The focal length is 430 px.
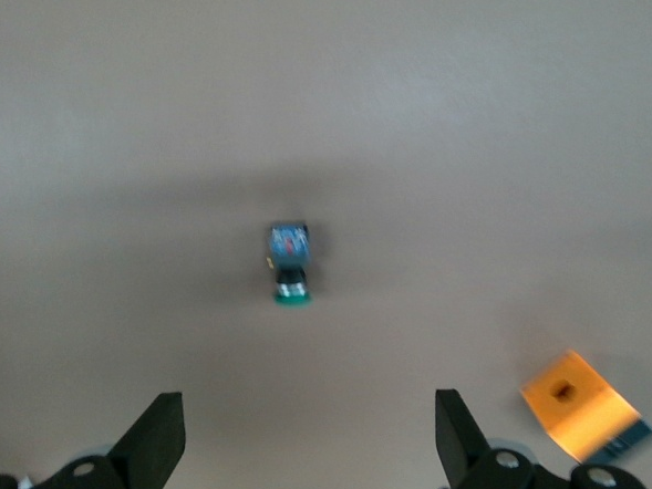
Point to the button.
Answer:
(289,263)

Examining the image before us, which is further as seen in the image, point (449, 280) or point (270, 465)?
point (270, 465)

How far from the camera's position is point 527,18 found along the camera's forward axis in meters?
0.365

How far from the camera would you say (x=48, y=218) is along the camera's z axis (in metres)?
0.445

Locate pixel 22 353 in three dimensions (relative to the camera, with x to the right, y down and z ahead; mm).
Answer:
(-339, 122, 486)

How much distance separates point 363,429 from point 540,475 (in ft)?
1.331

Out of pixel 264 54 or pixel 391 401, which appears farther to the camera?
pixel 391 401

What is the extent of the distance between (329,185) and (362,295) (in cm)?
11.8

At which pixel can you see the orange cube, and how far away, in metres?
[585,406], 0.381 metres

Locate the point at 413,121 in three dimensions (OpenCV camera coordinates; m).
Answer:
(0.081, -0.115, 0.394)

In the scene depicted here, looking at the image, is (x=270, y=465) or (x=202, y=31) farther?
(x=270, y=465)

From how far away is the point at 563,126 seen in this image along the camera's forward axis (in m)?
0.385

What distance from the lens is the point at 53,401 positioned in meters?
0.499

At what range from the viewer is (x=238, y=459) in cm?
50.0

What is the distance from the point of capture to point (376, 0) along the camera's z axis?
1.216ft

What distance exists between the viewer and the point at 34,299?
1.537ft

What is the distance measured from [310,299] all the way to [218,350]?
120 millimetres

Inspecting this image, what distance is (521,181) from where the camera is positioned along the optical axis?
0.400 metres

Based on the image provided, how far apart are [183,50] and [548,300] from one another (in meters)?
0.429
